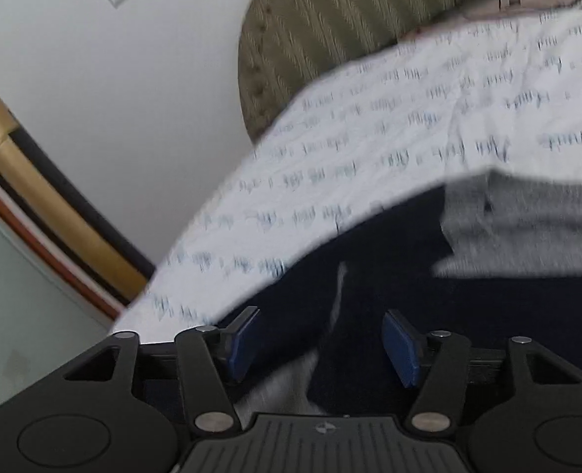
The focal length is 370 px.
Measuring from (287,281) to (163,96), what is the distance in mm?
726

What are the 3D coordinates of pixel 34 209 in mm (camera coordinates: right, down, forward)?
(-571, -55, 672)

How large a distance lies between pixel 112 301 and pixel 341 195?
1038 millimetres

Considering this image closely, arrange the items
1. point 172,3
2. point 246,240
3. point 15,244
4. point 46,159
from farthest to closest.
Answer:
point 15,244 > point 46,159 > point 172,3 > point 246,240

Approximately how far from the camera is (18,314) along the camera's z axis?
0.839m

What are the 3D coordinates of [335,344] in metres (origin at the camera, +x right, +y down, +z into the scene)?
(0.025, 0.063, 0.207)

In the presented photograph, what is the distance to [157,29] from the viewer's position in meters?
0.722

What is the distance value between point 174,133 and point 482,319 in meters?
0.846

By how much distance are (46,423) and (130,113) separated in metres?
0.906

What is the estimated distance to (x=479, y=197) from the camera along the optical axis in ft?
0.696

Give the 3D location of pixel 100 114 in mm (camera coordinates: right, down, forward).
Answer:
(-485, -300, 802)

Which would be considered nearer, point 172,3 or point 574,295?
point 574,295

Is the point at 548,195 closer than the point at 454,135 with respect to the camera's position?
Yes

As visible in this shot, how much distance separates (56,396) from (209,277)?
316 millimetres

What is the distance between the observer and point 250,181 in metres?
0.487

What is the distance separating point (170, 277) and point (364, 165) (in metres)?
0.252

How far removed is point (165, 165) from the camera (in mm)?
894

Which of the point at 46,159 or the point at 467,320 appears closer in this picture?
the point at 467,320

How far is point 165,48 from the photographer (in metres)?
0.747

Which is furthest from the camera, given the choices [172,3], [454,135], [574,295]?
[172,3]

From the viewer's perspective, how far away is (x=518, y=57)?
1.027 ft

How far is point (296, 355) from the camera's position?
0.223 m

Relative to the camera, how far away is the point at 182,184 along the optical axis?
92.7 cm
